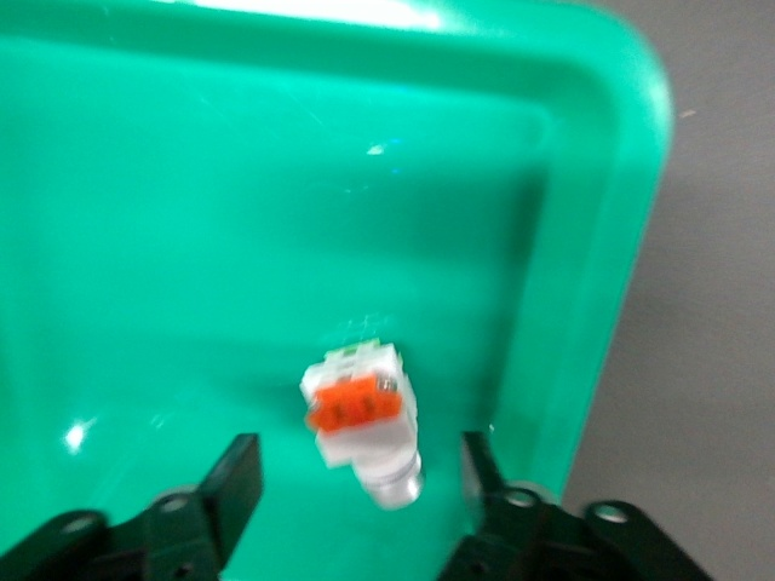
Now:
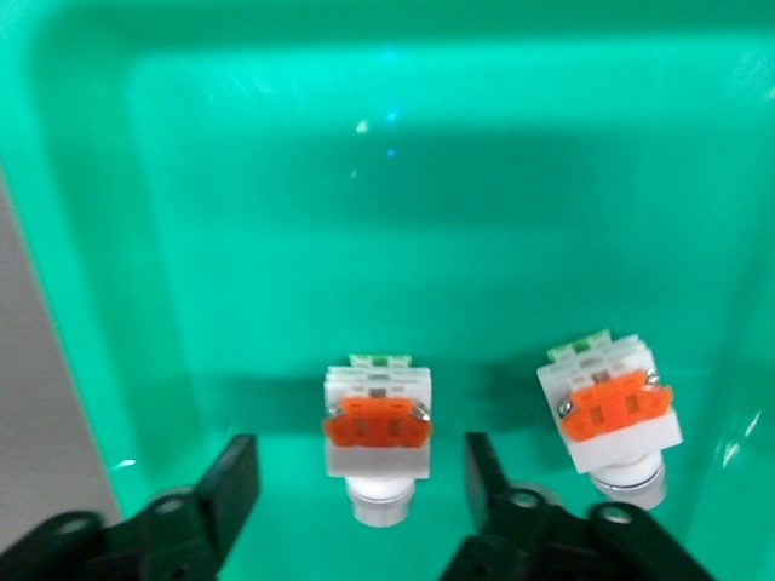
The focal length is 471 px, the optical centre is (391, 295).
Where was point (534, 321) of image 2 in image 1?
[317, 325]
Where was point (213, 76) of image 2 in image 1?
[31, 68]
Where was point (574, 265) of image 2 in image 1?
[349, 279]
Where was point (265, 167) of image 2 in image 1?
[78, 155]
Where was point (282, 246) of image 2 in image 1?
[93, 227]
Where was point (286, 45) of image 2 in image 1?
[95, 52]
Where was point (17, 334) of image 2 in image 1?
out of view
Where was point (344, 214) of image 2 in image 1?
[148, 207]
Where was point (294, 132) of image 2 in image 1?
[104, 128]
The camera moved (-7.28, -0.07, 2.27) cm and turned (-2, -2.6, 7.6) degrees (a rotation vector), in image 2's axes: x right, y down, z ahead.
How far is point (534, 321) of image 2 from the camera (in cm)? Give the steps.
Match in image 1: (317, 325)
Lens distortion: small
With the camera's turn undone = (317, 325) rotated by (2, 2.6, -7.6) degrees = (342, 316)
Disparity in x = 342 - 534 = -192 px
Pixels from centre = 342 - 391 = -49 px
Depth = (focal length * move right - pixels from centre * move ahead) / disparity = (471 * (-7.28) - (-49) * 2.27) / (-192) = (-3428.88 - (-111.23)) / (-192) = -3317.65 / (-192) = 17.3 cm
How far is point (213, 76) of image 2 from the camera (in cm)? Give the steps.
Match in image 1: (31, 68)
Lens distortion: small
With the camera's turn undone = (31, 68) rotated by (2, 2.6, -7.6) degrees = (32, 103)
Disparity in x = 32 - 213 = -181 px
Pixels from centre = 32 - 391 = -359 px
Depth = (focal length * move right - pixels from centre * move ahead) / disparity = (471 * (-7.28) - (-359) * 2.27) / (-181) = (-3428.88 - (-814.93)) / (-181) = -2613.95 / (-181) = 14.4 cm
